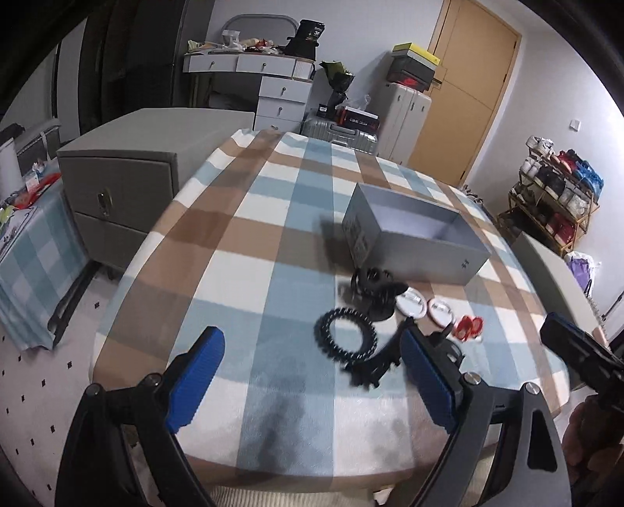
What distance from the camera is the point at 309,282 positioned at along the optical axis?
0.762ft

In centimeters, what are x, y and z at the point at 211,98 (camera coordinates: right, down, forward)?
(-79.0, -131.2, 141.3)

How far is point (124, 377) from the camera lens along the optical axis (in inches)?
4.80

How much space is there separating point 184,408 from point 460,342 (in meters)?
0.263

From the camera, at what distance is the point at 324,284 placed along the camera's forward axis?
0.236 metres

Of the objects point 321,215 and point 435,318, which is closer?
point 435,318

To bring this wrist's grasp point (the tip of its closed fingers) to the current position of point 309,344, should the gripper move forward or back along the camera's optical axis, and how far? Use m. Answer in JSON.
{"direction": "forward", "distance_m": 0.056}

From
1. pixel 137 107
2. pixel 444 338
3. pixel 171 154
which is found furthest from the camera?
pixel 137 107

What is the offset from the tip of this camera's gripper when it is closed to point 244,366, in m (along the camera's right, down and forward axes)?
(-0.049, 0.038, 0.030)

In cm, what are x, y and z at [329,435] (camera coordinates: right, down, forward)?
(1.2, 11.8, 13.7)

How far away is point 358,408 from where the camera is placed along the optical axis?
0.510 ft

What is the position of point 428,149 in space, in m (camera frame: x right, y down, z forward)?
(1.123, -1.135, 1.928)

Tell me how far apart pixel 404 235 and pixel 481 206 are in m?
2.075

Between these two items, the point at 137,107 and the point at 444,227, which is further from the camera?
the point at 137,107

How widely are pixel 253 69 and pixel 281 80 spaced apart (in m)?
0.215

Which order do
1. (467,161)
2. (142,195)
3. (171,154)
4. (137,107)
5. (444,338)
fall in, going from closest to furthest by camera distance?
(444,338) < (171,154) < (142,195) < (137,107) < (467,161)

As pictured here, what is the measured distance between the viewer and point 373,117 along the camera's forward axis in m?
1.214

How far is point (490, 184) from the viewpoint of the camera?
1.756 meters

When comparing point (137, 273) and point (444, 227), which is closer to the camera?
point (137, 273)

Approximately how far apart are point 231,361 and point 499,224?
2.012m

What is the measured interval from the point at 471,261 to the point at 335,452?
26.4cm

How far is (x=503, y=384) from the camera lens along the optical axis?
187 millimetres

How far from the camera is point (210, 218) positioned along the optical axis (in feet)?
0.872

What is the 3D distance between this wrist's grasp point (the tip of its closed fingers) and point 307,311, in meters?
0.079

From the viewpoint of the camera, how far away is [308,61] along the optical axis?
3.805 feet

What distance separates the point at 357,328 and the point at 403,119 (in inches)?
65.30

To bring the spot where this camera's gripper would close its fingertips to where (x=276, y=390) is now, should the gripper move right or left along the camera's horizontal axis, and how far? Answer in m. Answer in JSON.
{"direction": "left", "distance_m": 0.025}
